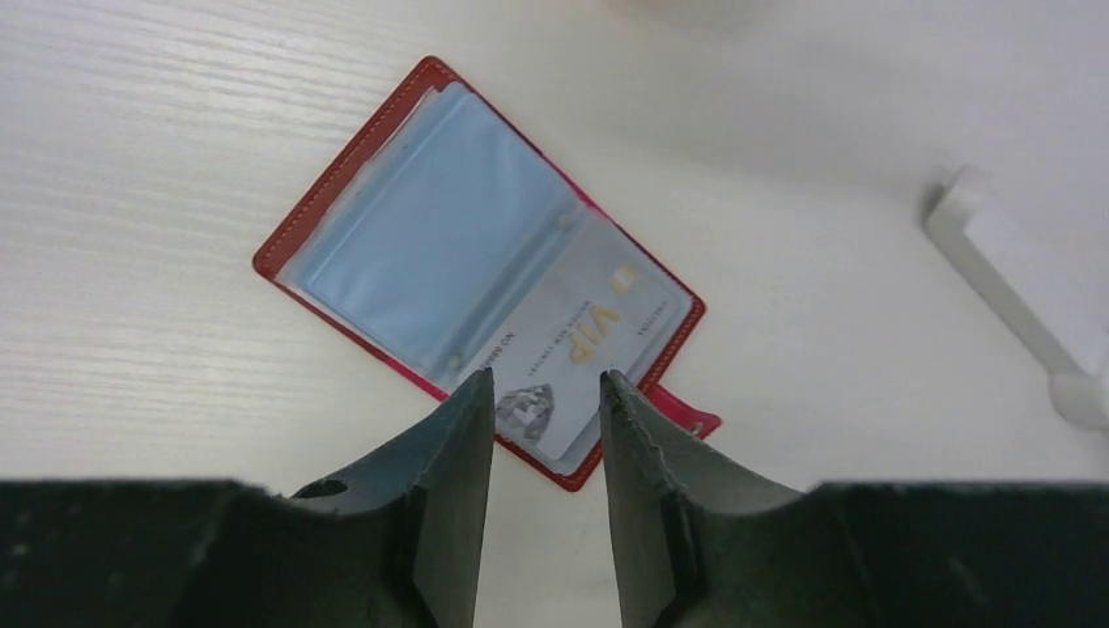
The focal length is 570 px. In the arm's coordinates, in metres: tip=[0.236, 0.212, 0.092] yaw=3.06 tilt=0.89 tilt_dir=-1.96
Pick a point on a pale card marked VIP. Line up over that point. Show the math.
Pale card marked VIP: at (589, 335)
Going straight down, the gripper lands at: (477, 348)
Error right in the image ≈ 0.048 m
Error up in the image ≈ 0.003 m
Image right, in the arm's axes = (cos(yaw), sin(yaw)) = (cos(3.06), sin(3.06)) = (-0.997, 0.082)
Image up, in the arm's axes = (-sin(yaw), cos(yaw)) = (-0.082, -0.997)
Move = error right * image right + error up * image up = 0.048 * (-0.997, 0.082) + 0.003 * (-0.082, -0.997) = (-0.048, 0.001) m
Goal = tip + move = (0.236, 0.212) + (-0.048, 0.001) = (0.188, 0.213) m
Distance to move = sqrt((-0.048)^2 + 0.001^2) = 0.048 m
Lined up before moving (within 0.02 m)? 0.048 >= 0.02, so no
